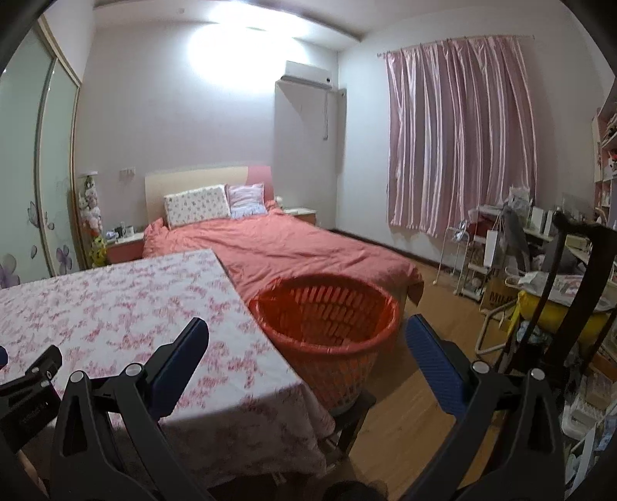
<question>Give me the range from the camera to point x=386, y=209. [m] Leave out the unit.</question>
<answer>2.80</answer>
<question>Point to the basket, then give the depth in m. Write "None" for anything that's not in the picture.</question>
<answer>x=328, y=320, 0.58 meters</answer>
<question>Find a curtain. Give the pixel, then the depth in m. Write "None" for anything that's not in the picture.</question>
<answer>x=458, y=130, 1.78 meters</answer>
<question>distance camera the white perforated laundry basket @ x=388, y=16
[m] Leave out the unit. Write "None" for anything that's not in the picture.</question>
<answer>None</answer>
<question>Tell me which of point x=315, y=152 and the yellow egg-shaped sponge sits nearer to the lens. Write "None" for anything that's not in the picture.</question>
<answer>None</answer>
